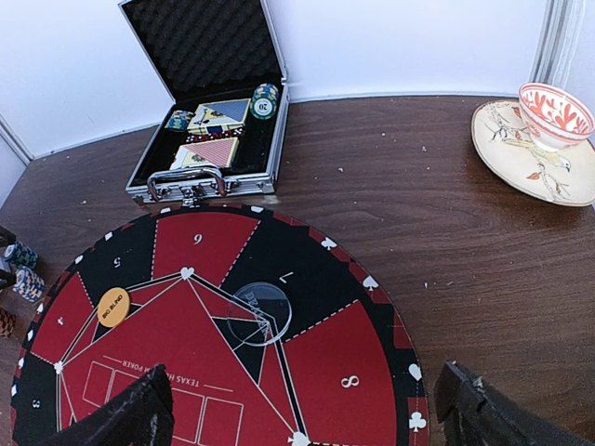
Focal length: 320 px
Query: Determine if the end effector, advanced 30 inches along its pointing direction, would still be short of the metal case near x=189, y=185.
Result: no
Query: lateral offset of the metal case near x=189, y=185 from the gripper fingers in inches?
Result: left by 5.4 inches
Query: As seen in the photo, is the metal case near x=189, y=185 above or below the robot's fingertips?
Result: above
